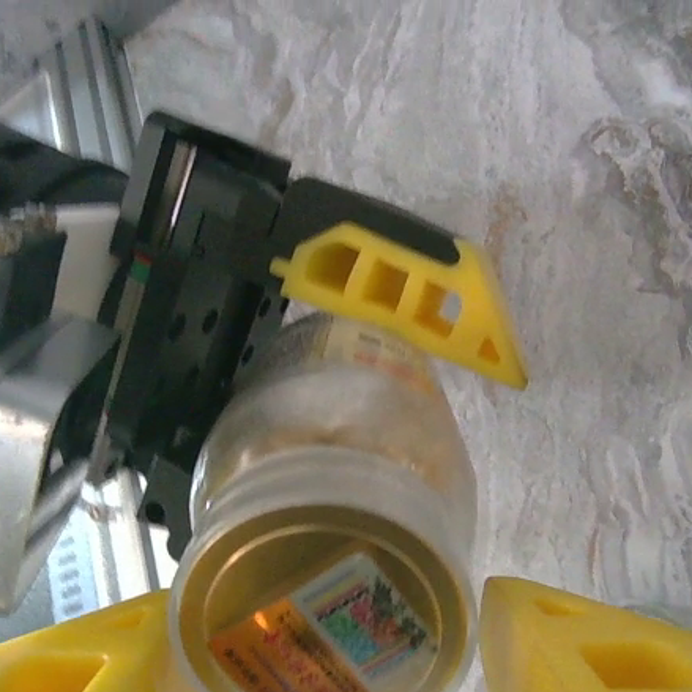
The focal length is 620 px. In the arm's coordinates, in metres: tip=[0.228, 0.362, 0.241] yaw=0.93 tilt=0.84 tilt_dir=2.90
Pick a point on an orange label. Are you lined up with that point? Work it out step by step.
Orange label: pixel (271, 653)
Going straight down, the gripper lands at: (341, 612)
Gap right in the picture: about -0.003 m
Gap up in the picture: about -0.005 m
Picture right, in the arm's axes = (cos(yaw), sin(yaw)) = (cos(0.93), sin(0.93)) = (0.598, 0.802)
Picture up, in the arm's axes = (-sin(yaw), cos(yaw)) = (-0.802, 0.598)
Move = gap right * picture right + gap up * picture up = -0.003 * (0.598, 0.802) + (-0.005) * (-0.802, 0.598) = (0.002, -0.005) m
Goal = tip + move = (0.228, 0.362) + (0.002, -0.005) = (0.230, 0.357) m
Distance to move = sqrt(0.002^2 + (-0.005)^2) = 0.005 m
Lined up (within 0.02 m)? 0.005 < 0.02, so yes
